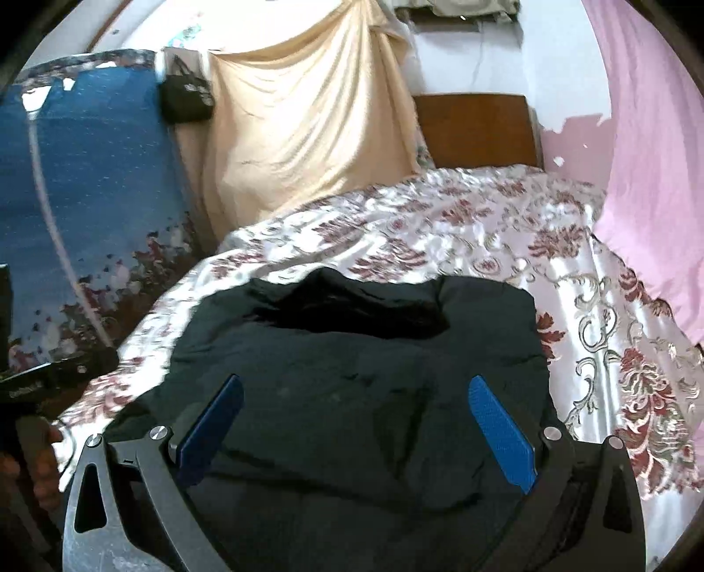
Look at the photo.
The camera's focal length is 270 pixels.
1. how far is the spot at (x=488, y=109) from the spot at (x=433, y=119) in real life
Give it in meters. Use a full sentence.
The real-world distance between the spot at (x=433, y=119) and the spot at (x=488, y=109) is approximately 0.35 meters.
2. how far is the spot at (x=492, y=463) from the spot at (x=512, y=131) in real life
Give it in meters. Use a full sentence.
The real-world distance between the spot at (x=512, y=131) and the spot at (x=492, y=463) is approximately 1.67 meters.
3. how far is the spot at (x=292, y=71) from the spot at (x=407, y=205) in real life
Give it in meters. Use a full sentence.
The real-world distance between the spot at (x=407, y=205) and the spot at (x=292, y=71) is approximately 1.16 meters.
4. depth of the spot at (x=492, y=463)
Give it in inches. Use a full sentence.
Looking through the camera, the spot at (x=492, y=463) is about 6 inches away.
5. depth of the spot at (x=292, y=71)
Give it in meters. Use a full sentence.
The camera sees the spot at (x=292, y=71) at a depth of 1.14 meters.
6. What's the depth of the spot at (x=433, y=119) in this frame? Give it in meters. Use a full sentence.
The distance between the lens and the spot at (x=433, y=119) is 1.25 meters.
